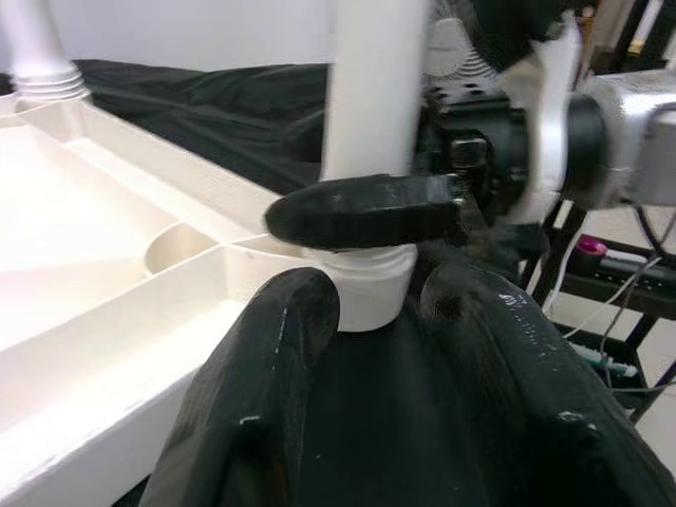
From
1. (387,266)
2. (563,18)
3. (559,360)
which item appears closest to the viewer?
(559,360)

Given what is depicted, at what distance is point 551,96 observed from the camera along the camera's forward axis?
0.526 feet

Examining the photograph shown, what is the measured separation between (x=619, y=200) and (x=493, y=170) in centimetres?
6.1

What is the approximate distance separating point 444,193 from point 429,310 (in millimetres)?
65

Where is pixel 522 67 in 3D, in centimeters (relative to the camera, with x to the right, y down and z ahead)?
(6.7, -7.2, 16.2)

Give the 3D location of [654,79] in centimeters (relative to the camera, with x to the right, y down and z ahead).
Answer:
(12.3, -7.0, 17.0)

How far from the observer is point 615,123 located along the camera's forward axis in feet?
0.548

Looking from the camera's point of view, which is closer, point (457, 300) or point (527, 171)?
point (457, 300)

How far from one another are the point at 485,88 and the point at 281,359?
15.5 cm

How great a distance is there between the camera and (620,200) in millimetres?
181

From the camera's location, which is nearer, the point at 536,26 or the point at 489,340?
the point at 489,340

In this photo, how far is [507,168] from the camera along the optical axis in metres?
0.166

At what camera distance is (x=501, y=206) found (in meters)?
0.175

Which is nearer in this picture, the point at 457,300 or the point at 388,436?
the point at 457,300

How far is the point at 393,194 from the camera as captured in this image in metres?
0.147

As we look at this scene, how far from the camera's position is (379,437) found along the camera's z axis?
198 millimetres

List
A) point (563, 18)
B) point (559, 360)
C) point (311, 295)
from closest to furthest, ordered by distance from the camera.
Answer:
point (559, 360)
point (311, 295)
point (563, 18)

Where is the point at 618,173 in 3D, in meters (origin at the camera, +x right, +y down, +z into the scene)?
(0.111, -0.034, 0.173)

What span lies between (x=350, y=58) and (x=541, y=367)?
0.140 meters

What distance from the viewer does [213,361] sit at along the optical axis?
0.067 metres

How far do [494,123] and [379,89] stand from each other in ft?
0.150

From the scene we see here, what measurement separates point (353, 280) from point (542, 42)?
0.128 meters

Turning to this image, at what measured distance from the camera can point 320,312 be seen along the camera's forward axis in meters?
0.090
